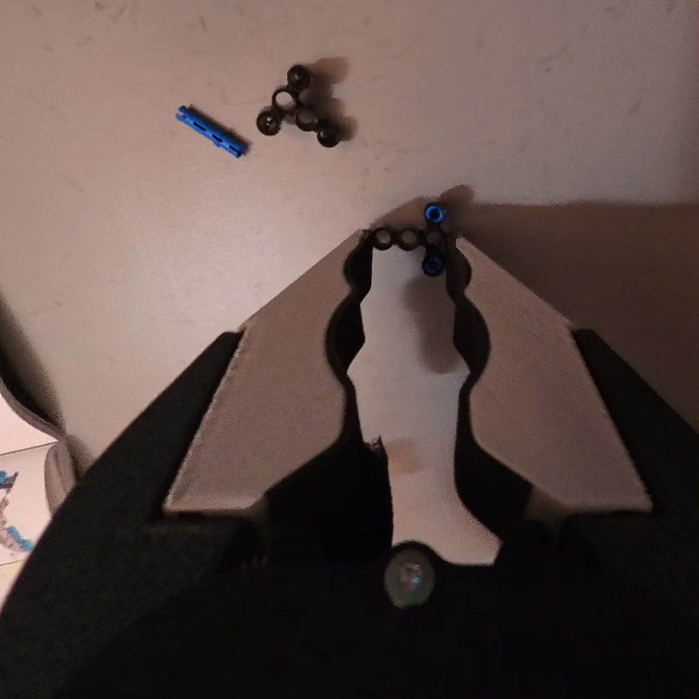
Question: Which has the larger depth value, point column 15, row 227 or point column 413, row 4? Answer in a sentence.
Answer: Of point column 15, row 227 and point column 413, row 4, the one sitting further away is point column 15, row 227.

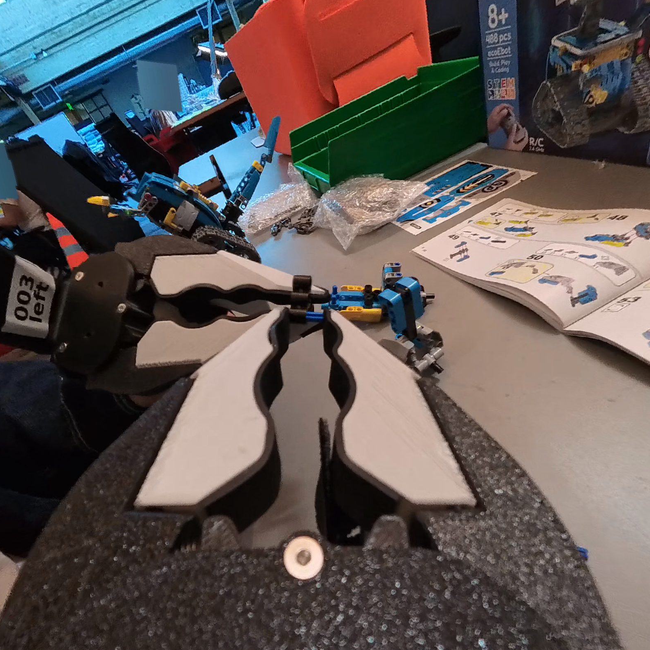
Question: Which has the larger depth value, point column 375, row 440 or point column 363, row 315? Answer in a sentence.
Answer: Of point column 375, row 440 and point column 363, row 315, the one sitting further away is point column 363, row 315.

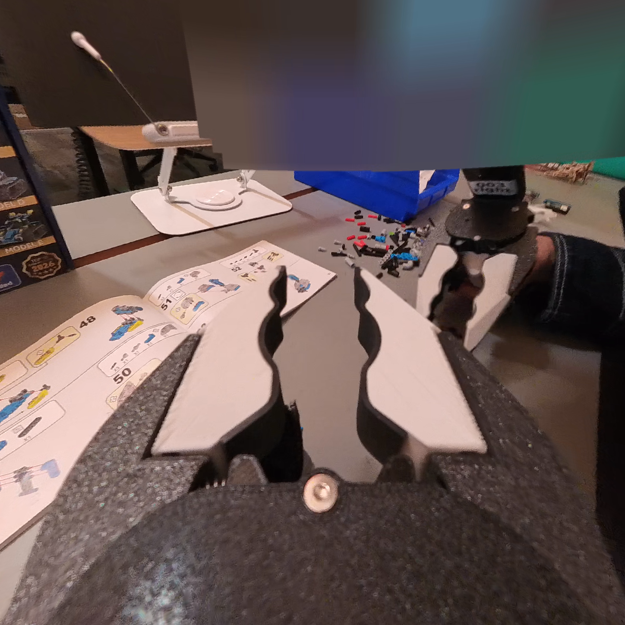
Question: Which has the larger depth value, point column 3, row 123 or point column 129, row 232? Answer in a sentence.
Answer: Of point column 3, row 123 and point column 129, row 232, the one sitting further away is point column 129, row 232.

